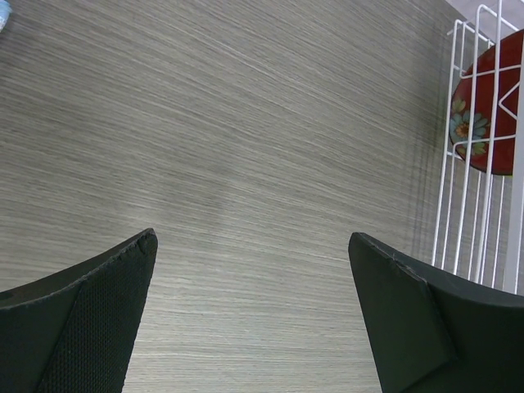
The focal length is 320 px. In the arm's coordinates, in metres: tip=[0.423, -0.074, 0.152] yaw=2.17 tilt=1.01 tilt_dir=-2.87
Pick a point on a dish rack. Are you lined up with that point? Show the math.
Dish rack: at (477, 241)
Going straight down, the gripper lands at: (185, 228)
Error right in the image: about 0.417 m
Error up in the image: about -0.028 m
Image right, in the arm's axes = (cos(yaw), sin(yaw)) = (cos(2.17), sin(2.17)) = (-0.564, 0.826)
Image up, in the arm's axes = (-sin(yaw), cos(yaw)) = (-0.826, -0.564)
Move = error right * image right + error up * image up = 0.417 * (-0.564, 0.826) + (-0.028) * (-0.826, -0.564) = (-0.212, 0.360) m
New position = tip + move = (0.423, -0.074) + (-0.212, 0.360) = (0.211, 0.286) m
Distance to move = sqrt((-0.212)^2 + 0.360^2) = 0.418 m
Lined up (within 0.02 m)? 0.418 >= 0.02, so no
